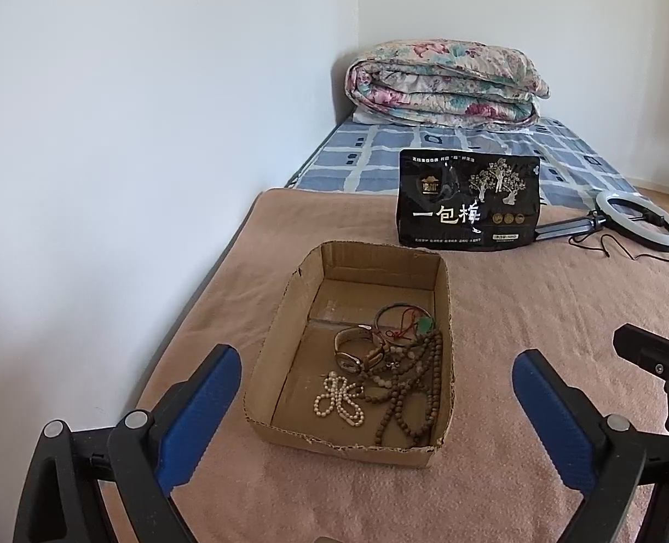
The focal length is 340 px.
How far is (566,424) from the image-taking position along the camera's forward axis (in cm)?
6.8

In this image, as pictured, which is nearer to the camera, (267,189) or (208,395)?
(208,395)

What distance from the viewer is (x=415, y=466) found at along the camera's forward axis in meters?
0.26

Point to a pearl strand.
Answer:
[337,400]

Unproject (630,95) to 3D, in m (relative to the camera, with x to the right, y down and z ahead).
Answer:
(1.540, -0.928, 1.070)

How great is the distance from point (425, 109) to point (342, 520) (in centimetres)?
117.7

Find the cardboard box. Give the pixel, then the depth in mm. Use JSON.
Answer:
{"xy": [285, 342], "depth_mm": 356}

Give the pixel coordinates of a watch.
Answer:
(351,348)

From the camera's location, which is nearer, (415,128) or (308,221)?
(308,221)

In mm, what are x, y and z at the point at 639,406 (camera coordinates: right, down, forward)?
(344, 166, 245)

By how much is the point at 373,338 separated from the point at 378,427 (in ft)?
0.35

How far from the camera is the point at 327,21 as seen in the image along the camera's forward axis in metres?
0.89

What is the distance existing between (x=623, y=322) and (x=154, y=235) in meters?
0.65

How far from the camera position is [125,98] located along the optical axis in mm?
296

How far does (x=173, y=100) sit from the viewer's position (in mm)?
377

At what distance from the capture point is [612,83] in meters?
1.08

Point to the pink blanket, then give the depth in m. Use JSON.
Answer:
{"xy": [482, 484], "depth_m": 0.240}

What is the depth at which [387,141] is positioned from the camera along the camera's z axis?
3.193 ft

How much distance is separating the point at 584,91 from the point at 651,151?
23.75 inches

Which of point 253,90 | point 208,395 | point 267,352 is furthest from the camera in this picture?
point 253,90

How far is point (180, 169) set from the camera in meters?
0.43
